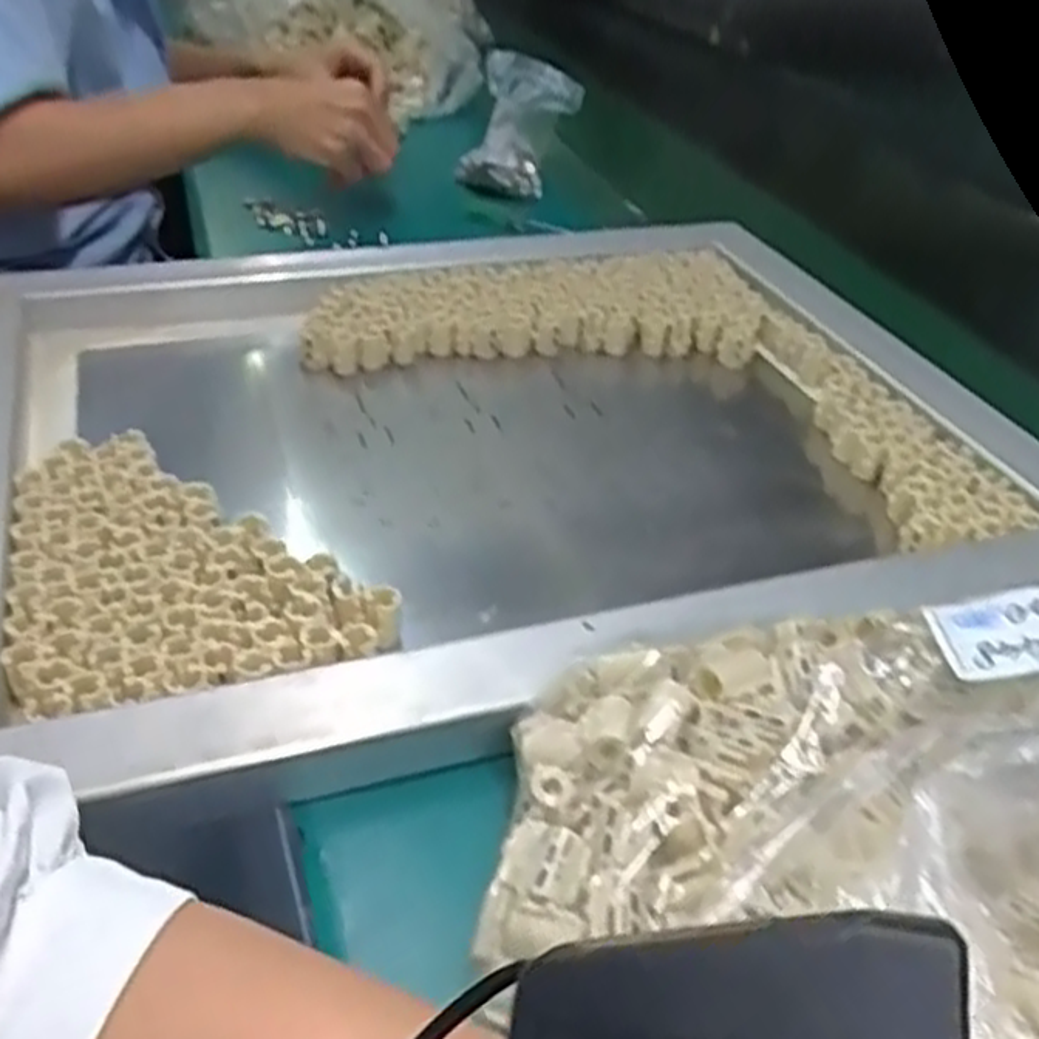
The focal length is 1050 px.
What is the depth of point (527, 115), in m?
0.83
